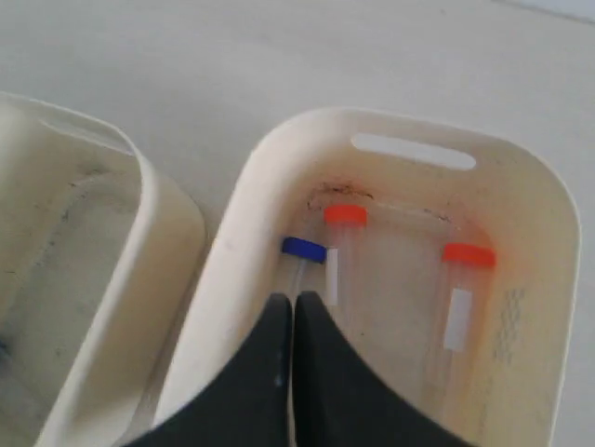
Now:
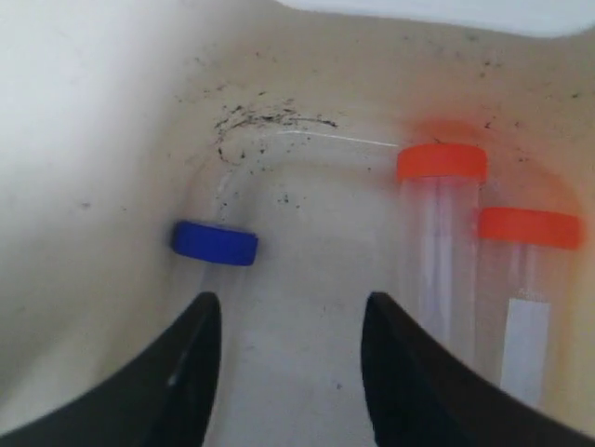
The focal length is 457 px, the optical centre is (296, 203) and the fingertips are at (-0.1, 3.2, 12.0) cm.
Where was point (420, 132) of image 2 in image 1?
[417, 205]
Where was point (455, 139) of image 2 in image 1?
[436, 208]
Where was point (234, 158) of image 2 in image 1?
[316, 208]
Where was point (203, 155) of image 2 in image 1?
[299, 205]
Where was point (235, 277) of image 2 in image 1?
[313, 268]
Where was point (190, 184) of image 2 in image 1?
[292, 219]
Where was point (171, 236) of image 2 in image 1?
[282, 244]
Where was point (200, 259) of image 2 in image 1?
[296, 255]
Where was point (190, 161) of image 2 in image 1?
[293, 208]
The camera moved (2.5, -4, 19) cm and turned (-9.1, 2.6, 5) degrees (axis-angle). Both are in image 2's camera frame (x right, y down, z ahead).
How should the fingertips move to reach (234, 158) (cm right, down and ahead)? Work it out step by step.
Same point in image 1: (316, 208)
Lens distortion: small
Without the rotation = (316, 208) rotated by (9.1, -2.6, -5) degrees = (293, 134)
Disparity in x = 293 - 234 = 59 px
Pixels from centre = 293 - 296 = -3 px
Depth = (focal length · move right - pixels from centre · move ahead) / disparity = (457 · 2.5 - (-3) · 19) / 59 = (1142.5 - (-57)) / 59 = 1199.5 / 59 = 20.3 cm
Right of the camera = (x - centre x) · depth / focal length = (234 - 296) · 20.3 / 457 = -2.8 cm
Down from the camera = (y - centre y) · depth / focal length = (158 - 203) · 20.3 / 457 = -2.0 cm
Offset = (right, down, depth) - fingertips = (-2.8, -2.0, 20.3) - (-0.1, 3.2, 12.0) = (-2.7, -5.2, 8.3) cm
Between the fingers? no
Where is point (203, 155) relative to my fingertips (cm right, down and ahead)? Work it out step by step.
Same point in image 1: (299, 205)
Lens distortion: small
Without the rotation = (299, 205) rotated by (9.1, -2.6, -5) degrees = (275, 133)
Disparity in x = 275 - 203 = 72 px
Pixels from centre = 275 - 296 = -21 px
Depth = (focal length · move right - pixels from centre · move ahead) / disparity = (457 · 2.5 - (-21) · 19) / 72 = (1142.5 - (-399)) / 72 = 1541.5 / 72 = 21.4 cm
Right of the camera = (x - centre x) · depth / focal length = (203 - 296) · 21.4 / 457 = -4.4 cm
Down from the camera = (y - centre y) · depth / focal length = (155 - 203) · 21.4 / 457 = -2.2 cm
Offset = (right, down, depth) - fingertips = (-4.4, -2.2, 21.4) - (-0.1, 3.2, 12.0) = (-4.3, -5.4, 9.4) cm
Between the fingers? no
